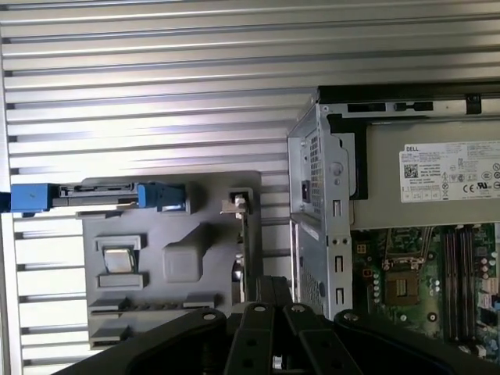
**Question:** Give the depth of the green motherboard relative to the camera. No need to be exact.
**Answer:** 37 centimeters

